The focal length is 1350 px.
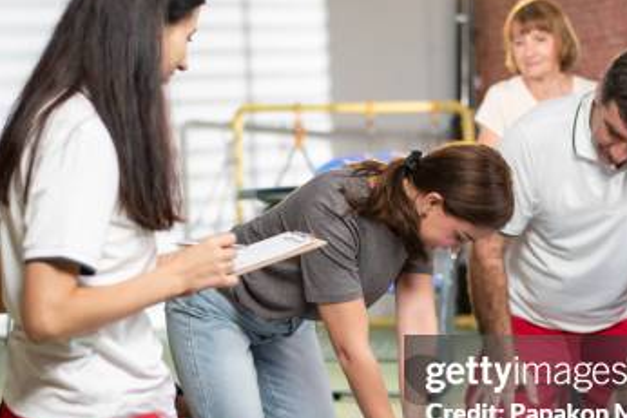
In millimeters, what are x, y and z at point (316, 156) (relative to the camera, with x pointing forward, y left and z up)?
(7664, -15, 298)

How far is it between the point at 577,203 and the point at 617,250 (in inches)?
6.1

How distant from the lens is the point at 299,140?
24.6 feet

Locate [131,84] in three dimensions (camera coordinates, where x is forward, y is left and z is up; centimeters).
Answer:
(207, 28, 19)

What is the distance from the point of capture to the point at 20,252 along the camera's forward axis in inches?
82.1

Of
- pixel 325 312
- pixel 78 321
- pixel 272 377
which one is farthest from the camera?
pixel 272 377

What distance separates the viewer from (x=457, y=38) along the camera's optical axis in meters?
7.99

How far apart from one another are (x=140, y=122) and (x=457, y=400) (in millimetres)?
2296

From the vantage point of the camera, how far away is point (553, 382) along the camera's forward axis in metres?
3.49

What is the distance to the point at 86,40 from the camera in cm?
209

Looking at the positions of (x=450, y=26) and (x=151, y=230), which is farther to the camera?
(x=450, y=26)

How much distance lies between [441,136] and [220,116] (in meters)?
1.34

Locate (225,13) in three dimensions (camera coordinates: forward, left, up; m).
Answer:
(7.52, 0.49, 1.08)

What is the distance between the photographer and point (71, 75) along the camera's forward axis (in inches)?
82.5

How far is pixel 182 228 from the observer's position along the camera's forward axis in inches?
287

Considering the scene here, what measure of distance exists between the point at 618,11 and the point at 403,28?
155 cm

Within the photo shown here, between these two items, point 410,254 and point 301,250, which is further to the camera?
point 410,254

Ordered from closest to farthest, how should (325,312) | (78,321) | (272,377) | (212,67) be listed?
(78,321) → (325,312) → (272,377) → (212,67)

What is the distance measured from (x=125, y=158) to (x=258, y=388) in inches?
43.8

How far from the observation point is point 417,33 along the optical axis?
797cm

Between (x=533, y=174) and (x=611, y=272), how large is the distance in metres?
0.31

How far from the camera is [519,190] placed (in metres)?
3.29

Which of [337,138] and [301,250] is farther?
[337,138]
